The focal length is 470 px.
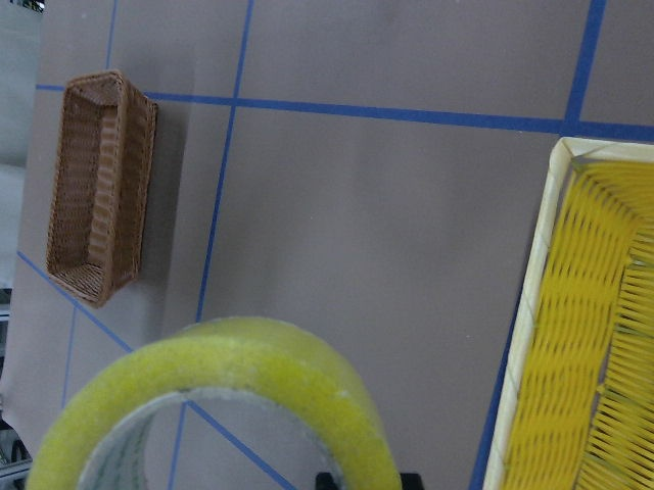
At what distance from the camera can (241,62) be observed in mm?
585

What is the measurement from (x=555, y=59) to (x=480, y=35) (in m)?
0.073

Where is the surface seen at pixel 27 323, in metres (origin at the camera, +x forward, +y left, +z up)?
(1.010, 0.645, -0.172)

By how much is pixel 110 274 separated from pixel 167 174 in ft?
0.543

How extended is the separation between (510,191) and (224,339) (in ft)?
1.042

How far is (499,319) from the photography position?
369 millimetres

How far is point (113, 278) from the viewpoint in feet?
2.174

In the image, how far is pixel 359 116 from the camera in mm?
478

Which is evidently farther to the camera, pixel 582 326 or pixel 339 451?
pixel 582 326

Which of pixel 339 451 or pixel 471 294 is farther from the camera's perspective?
pixel 471 294

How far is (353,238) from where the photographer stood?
1.563 feet

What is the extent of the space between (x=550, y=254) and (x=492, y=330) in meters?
0.119

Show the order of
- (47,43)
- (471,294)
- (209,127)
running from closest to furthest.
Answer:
(471,294)
(209,127)
(47,43)

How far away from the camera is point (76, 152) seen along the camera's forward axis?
74.7 centimetres

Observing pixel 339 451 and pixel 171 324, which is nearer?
pixel 339 451

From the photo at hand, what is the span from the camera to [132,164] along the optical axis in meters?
0.663

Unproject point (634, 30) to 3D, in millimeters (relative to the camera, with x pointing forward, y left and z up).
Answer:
(319, -209, 145)

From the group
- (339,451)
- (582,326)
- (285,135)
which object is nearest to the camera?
(339,451)

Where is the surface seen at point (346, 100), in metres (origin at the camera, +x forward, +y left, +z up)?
(0.491, -0.020, 0.149)

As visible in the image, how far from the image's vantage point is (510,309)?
0.364m

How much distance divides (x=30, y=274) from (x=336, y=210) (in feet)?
2.727

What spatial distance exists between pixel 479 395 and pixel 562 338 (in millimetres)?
104

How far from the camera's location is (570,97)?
0.343 m
